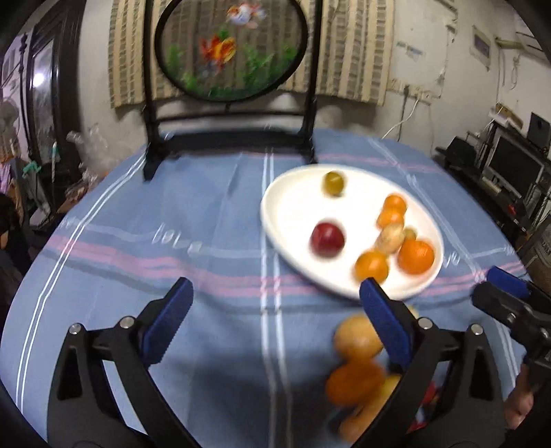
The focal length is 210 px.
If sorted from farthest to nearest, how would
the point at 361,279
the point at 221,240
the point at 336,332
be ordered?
the point at 221,240 > the point at 361,279 > the point at 336,332

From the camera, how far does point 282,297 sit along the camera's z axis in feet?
0.640

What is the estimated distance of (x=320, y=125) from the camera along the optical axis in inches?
40.15

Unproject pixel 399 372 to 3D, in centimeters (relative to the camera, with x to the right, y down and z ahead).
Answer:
(11.1, 13.7, 12.7)

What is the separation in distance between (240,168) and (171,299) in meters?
0.340

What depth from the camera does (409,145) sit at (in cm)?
104.9

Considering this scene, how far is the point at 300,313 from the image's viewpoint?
0.184 metres

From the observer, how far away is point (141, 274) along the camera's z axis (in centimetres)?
19.6

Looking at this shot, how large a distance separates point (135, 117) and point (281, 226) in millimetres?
1209

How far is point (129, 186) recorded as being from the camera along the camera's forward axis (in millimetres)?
334

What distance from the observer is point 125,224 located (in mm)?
255

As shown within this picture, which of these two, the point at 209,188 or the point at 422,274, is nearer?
the point at 422,274

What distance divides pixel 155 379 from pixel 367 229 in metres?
0.306

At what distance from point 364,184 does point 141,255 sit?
36.0cm

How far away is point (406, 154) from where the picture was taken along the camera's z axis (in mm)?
505

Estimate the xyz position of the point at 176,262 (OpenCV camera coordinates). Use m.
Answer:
(-0.107, 0.047, 0.208)

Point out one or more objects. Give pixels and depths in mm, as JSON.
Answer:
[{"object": "white oval plate", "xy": [295, 210], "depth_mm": 295}, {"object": "black stand", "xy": [230, 48], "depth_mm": 299}]

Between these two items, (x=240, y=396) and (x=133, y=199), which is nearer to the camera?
(x=240, y=396)
